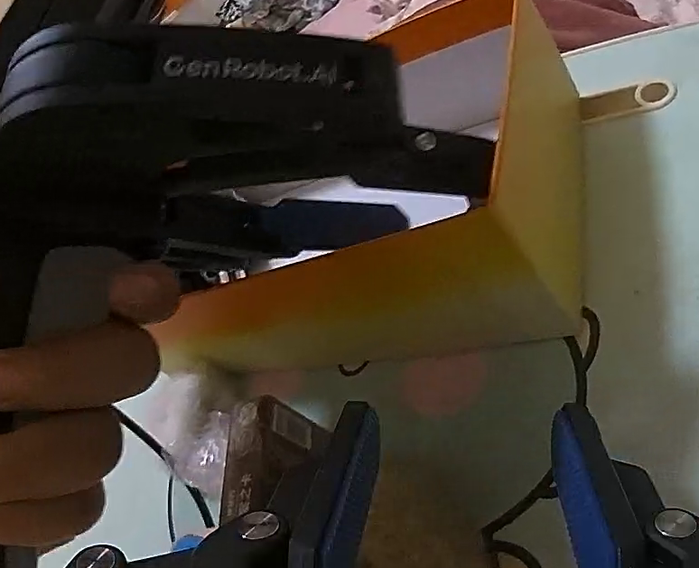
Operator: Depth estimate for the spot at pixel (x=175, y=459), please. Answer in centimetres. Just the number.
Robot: 21.9
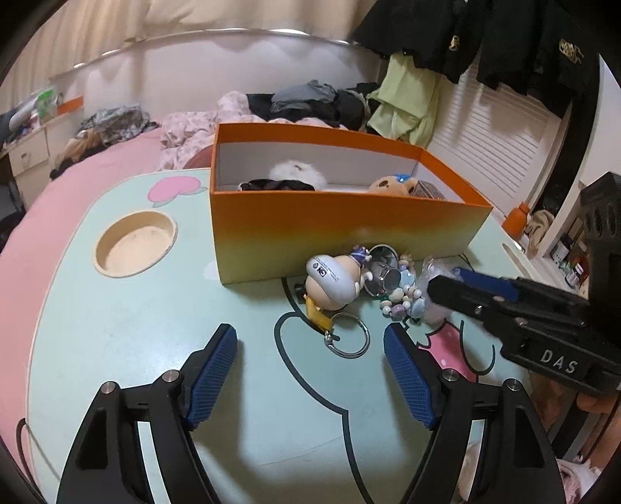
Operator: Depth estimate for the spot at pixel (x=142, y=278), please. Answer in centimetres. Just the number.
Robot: 13.5
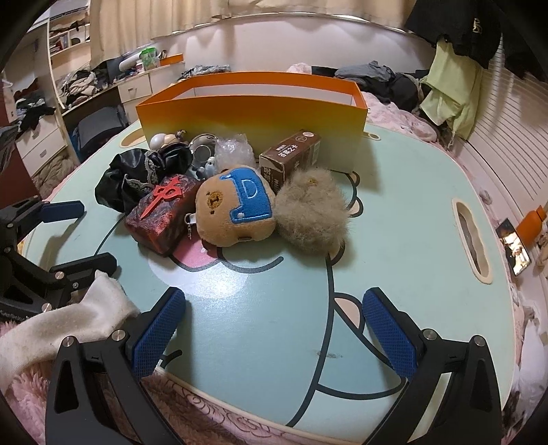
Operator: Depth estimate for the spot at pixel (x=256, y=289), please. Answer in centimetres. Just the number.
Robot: 11.6
